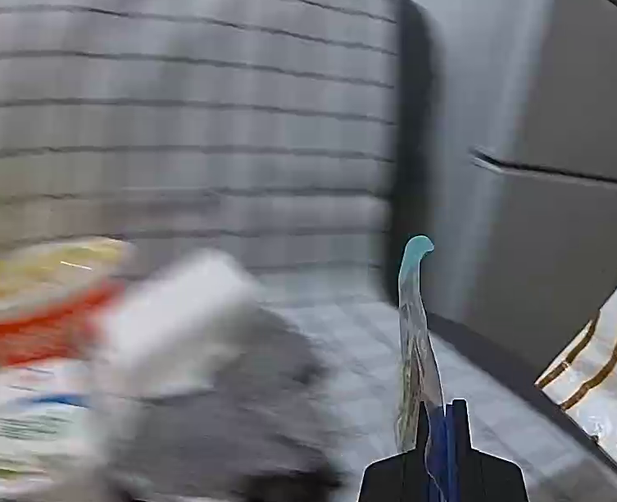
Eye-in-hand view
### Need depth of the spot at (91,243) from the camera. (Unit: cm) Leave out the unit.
38.2

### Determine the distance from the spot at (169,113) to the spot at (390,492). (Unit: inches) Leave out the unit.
15.8

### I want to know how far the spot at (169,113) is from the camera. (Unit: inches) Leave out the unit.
16.6

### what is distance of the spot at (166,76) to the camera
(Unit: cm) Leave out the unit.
41.5

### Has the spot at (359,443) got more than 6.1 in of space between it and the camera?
Yep

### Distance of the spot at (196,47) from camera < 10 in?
Nope

